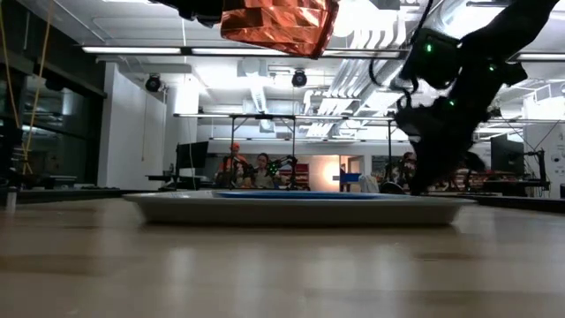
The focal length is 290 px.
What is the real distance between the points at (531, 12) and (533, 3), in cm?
2.0
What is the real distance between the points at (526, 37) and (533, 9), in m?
0.041
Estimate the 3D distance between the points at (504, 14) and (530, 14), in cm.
3.0
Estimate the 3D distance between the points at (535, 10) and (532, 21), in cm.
1.7
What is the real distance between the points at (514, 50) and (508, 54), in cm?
1.0
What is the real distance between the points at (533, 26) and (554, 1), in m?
0.054
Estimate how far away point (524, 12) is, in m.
0.381
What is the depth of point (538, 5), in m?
0.389
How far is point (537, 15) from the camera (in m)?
0.378
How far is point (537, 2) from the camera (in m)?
0.391
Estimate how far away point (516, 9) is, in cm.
38.3
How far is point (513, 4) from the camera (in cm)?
38.5
